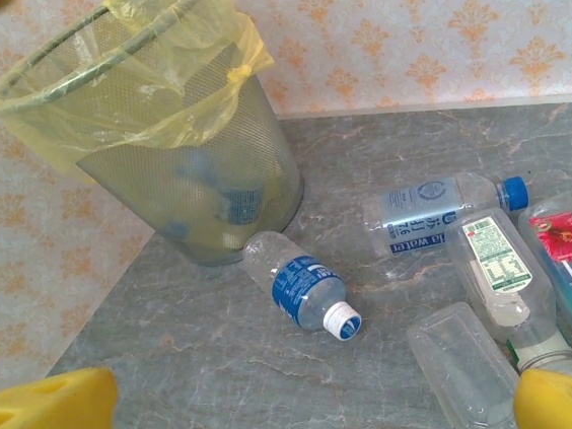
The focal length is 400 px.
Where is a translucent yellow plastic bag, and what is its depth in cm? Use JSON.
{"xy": [104, 85], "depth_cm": 32.3}
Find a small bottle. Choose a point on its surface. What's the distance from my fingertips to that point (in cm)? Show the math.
Where the fingertips would meet: at (317, 388), depth: about 9.3 cm
Small bottle: at (307, 290), depth: about 37.4 cm
Ahead = object depth - fingertip depth = 37.4 - 9.3 = 28.1 cm
Right of the fingertips: about -0.8 cm
Down from the fingertips: about 1.3 cm
Distance = sqrt(ahead^2 + right^2 + down^2) = sqrt(28.1^2 + (-0.8)^2 + 1.3^2) = 28.1 cm
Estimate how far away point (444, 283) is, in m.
0.39
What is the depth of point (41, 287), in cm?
58.7
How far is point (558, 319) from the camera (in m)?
0.32
